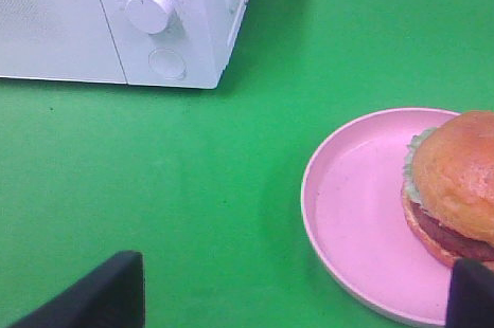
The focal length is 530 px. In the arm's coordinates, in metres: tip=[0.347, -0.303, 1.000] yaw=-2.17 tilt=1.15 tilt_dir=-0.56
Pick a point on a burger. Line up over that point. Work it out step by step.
Burger: pixel (487, 187)
Spot straight below the gripper: below the picture
Error right in the picture ~ 0.113 m
Error up in the picture ~ 0.163 m
Picture right, in the arm's axes = (cos(yaw), sin(yaw)) = (cos(-2.17), sin(-2.17)) = (-0.564, -0.826)
Picture up, in the arm's axes = (-sin(yaw), cos(yaw)) = (0.826, -0.564)
Move = error right * picture right + error up * picture up = 0.113 * (-0.564, -0.826) + 0.163 * (0.826, -0.564) = (0.071, -0.185) m
Goal = tip + move = (0.347, -0.303) + (0.071, -0.185) = (0.418, -0.488) m
Distance to move = sqrt(0.071**2 + (-0.185)**2) = 0.198 m
Already lined up (within 0.02 m)? 0.198 >= 0.02, so no
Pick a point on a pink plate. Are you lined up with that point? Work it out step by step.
Pink plate: pixel (354, 206)
Spot straight below the gripper: below the picture
Error right in the picture ~ 0.033 m
Error up in the picture ~ 0.219 m
Picture right, in the arm's axes = (cos(yaw), sin(yaw)) = (cos(-2.17), sin(-2.17)) = (-0.564, -0.826)
Picture up, in the arm's axes = (-sin(yaw), cos(yaw)) = (0.826, -0.564)
Move = error right * picture right + error up * picture up = 0.033 * (-0.564, -0.826) + 0.219 * (0.826, -0.564) = (0.162, -0.151) m
Goal = tip + move = (0.347, -0.303) + (0.162, -0.151) = (0.509, -0.454) m
Distance to move = sqrt(0.162**2 + (-0.151)**2) = 0.221 m
Lined up (within 0.02 m)? 0.221 >= 0.02, so no
